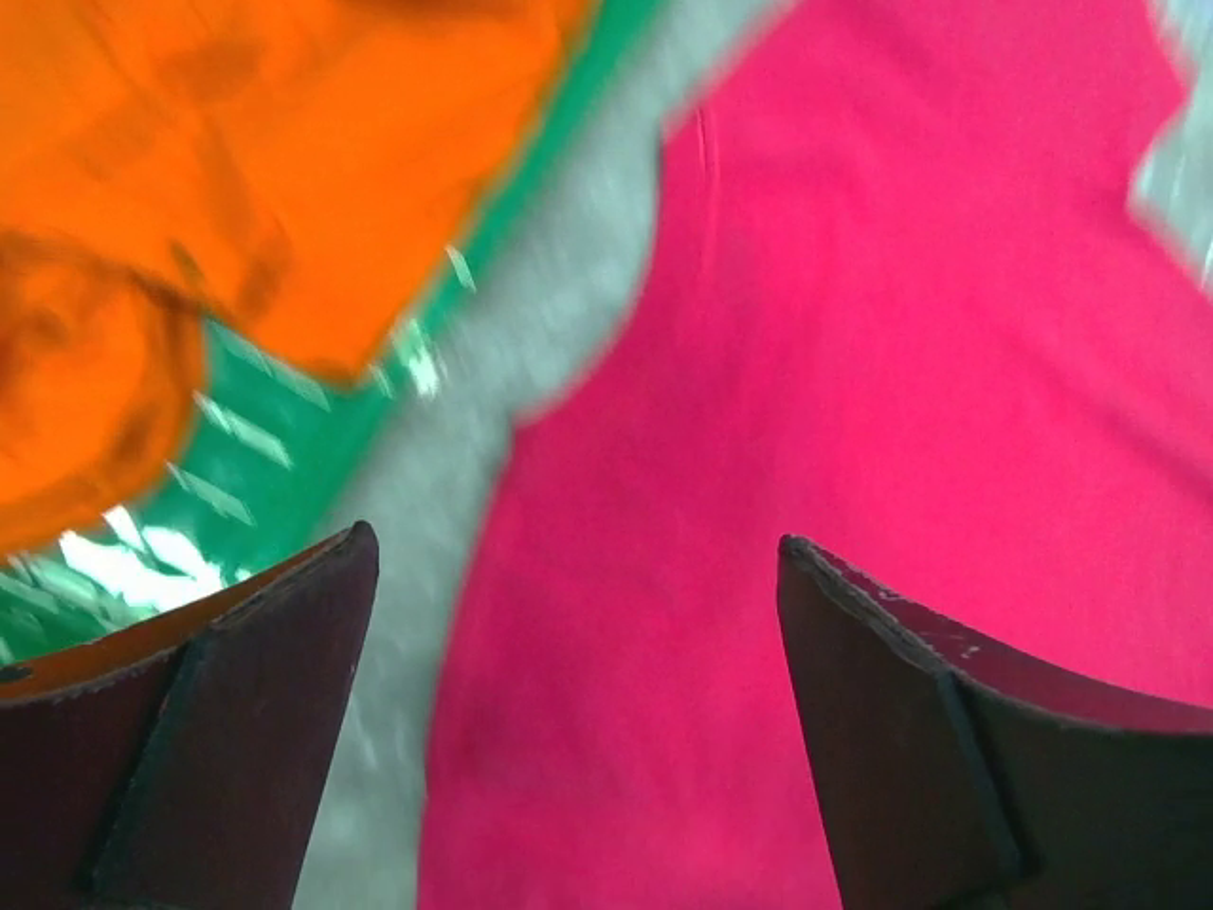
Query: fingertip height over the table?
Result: around 167 mm
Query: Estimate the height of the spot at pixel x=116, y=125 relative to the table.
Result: around 43 mm
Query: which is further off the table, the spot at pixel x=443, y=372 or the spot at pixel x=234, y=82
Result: the spot at pixel x=234, y=82
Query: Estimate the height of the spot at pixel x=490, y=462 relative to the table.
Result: around 0 mm
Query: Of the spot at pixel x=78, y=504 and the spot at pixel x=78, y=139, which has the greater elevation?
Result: the spot at pixel x=78, y=139
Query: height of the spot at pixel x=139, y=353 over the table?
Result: around 31 mm
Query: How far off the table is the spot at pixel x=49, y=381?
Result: around 27 mm
